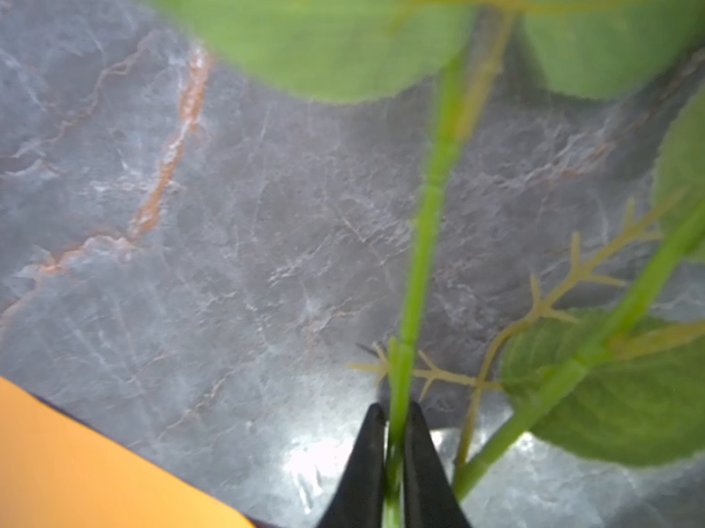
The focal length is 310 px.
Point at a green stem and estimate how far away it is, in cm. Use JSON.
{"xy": [446, 147], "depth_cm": 8.2}
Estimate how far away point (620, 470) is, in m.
0.088
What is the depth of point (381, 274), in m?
0.091
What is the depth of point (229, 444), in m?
0.112
